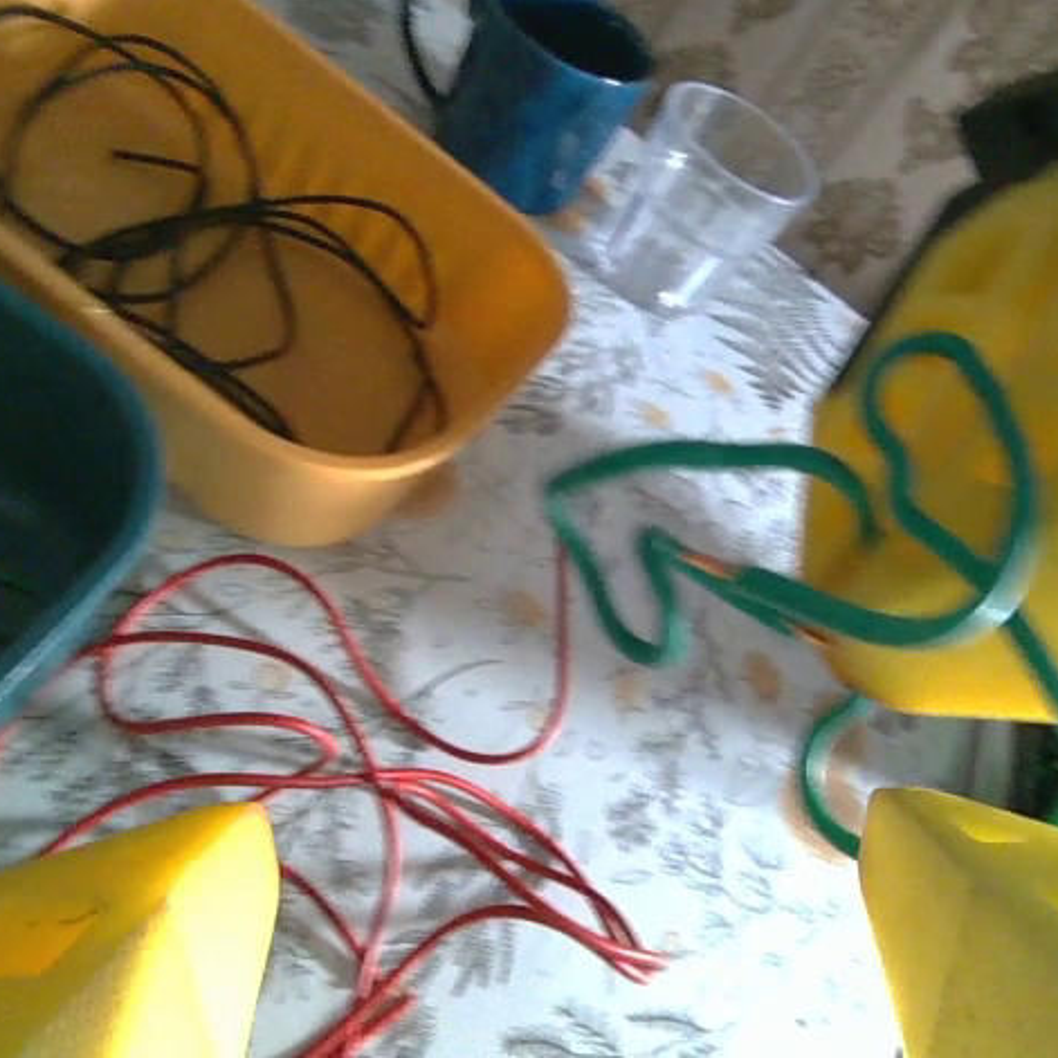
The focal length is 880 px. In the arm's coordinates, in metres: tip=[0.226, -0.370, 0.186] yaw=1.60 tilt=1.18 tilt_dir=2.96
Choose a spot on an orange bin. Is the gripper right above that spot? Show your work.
Orange bin: pixel (326, 138)
Where the gripper would land: (265, 1056)
Offset right in the image ≈ -0.047 m, after correcting for the viewing angle (in raw pixels, the point is right of the landing spot)
Offset up in the image ≈ 0.308 m
Image right, in the arm's axes = (cos(yaw), sin(yaw)) = (cos(1.60), sin(1.60)) = (-0.029, 1.000)
Image up, in the arm's axes = (-sin(yaw), cos(yaw)) = (-1.000, -0.029)
Move = offset right × image right + offset up × image up = -0.047 × (-0.029, 1.000) + 0.308 × (-1.000, -0.029) = (-0.307, -0.056) m
Goal = tip + move = (0.226, -0.370) + (-0.307, -0.056) = (-0.081, -0.426) m
Distance to move = √((-0.307)² + (-0.056)²) = 0.312 m
Lined up (within 0.02 m)? 0.312 ≥ 0.02, so no
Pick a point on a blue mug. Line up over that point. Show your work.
Blue mug: pixel (555, 68)
Where the gripper would land: (265, 1056)
Offset right in the image ≈ 0.036 m
Offset up in the image ≈ 0.363 m
Image right, in the arm's axes = (cos(yaw), sin(yaw)) = (cos(1.60), sin(1.60)) = (-0.029, 1.000)
Image up, in the arm's axes = (-sin(yaw), cos(yaw)) = (-1.000, -0.029)
Move = offset right × image right + offset up × image up = 0.036 × (-0.029, 1.000) + 0.363 × (-1.000, -0.029) = (-0.364, 0.025) m
Goal = tip + move = (0.226, -0.370) + (-0.364, 0.025) = (-0.138, -0.345) m
Distance to move = √((-0.364)² + 0.025²) = 0.365 m
Lined up already (within 0.02 m)? 0.365 ≥ 0.02, so no
